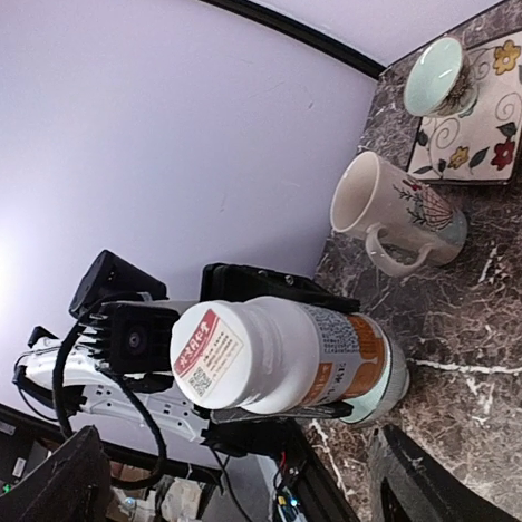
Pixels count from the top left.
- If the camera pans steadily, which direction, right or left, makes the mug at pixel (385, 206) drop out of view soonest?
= left
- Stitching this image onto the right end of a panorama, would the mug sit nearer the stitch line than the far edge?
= no
